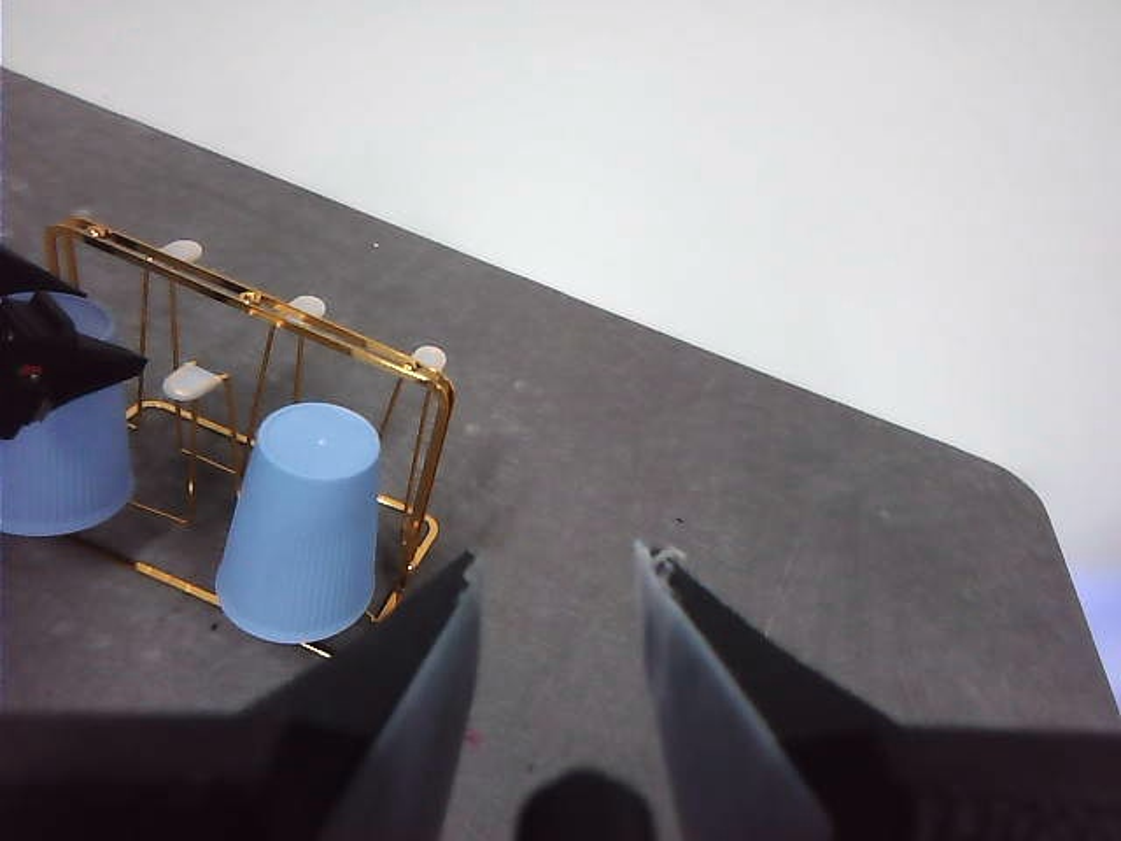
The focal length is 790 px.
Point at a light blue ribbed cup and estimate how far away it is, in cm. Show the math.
Location: (298, 561)
Edges: (293, 642), (302, 404)
Size in pixels = sqrt((302 - 293)**2 + (642 - 404)**2) = 238 px
Physical size ~ 12.4 cm
Distance = focal length * physical size / size in pixels = 790 * 12.4 / 238 = 41.2 cm
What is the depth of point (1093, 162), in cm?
67.3
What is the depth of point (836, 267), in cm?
77.8
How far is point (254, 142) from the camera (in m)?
0.840
